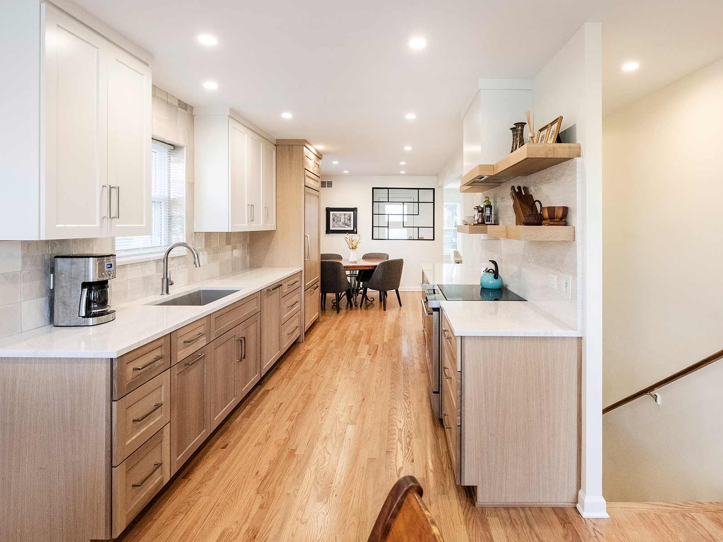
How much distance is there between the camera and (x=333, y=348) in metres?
5.30

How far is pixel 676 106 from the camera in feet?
10.4

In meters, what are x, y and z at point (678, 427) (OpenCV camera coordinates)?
(2.28, 1.13, 3.13)

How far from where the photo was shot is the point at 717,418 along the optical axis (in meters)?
2.78

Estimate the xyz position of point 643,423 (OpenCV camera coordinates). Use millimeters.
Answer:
(2298, 1248, 3559)

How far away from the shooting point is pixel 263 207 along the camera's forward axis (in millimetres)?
4977

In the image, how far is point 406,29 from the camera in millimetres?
2437

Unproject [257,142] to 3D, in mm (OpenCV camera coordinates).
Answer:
(-1128, -1399, 4837)

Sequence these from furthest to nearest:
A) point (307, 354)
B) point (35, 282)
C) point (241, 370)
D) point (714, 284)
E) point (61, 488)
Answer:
1. point (307, 354)
2. point (241, 370)
3. point (714, 284)
4. point (35, 282)
5. point (61, 488)

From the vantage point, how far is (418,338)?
580 centimetres

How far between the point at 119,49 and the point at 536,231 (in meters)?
2.53

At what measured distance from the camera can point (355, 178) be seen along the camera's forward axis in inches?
379

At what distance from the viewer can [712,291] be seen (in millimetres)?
2815

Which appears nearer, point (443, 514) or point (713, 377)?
point (443, 514)

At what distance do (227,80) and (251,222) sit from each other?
1.63m

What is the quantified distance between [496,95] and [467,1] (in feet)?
4.14

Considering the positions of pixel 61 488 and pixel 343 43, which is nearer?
pixel 61 488

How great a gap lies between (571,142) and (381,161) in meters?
5.29

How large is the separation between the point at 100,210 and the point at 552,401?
2.56 meters

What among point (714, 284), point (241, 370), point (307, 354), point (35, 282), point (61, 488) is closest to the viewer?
point (61, 488)

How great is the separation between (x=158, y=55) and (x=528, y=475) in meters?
3.27

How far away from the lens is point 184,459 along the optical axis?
250 cm
